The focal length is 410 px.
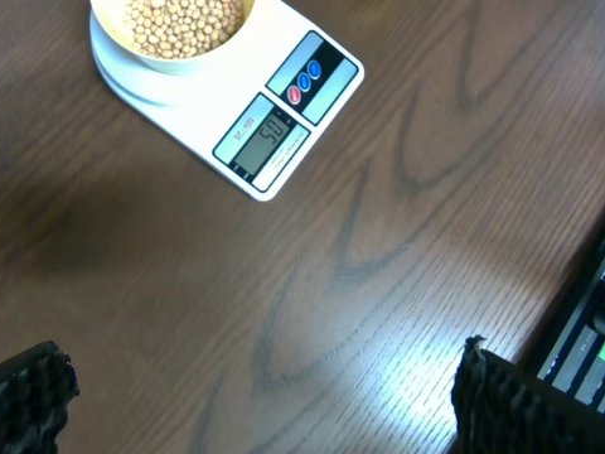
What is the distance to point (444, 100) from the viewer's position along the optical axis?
1.268ft

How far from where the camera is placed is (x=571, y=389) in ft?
1.14

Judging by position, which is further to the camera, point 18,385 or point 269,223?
point 269,223

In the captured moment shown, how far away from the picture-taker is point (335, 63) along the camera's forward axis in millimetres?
359

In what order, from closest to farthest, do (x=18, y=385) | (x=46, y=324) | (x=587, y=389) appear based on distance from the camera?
(x=18, y=385)
(x=46, y=324)
(x=587, y=389)

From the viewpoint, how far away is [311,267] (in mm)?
350

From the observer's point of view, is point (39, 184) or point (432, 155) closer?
point (39, 184)

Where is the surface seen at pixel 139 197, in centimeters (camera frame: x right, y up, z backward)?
(-14.0, 2.5, -33.9)

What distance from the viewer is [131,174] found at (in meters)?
0.34

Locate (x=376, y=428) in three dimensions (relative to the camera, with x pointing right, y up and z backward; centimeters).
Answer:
(5.9, -16.5, -34.0)

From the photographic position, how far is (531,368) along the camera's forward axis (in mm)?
355

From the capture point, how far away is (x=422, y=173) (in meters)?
0.37

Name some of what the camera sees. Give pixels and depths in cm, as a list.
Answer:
- bowl (170, 37): 30.5 cm

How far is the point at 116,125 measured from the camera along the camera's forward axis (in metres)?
0.34

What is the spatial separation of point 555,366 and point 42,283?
427 mm

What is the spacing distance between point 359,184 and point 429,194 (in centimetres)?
6.2

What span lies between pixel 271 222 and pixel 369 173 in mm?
98

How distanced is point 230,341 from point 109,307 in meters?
0.10
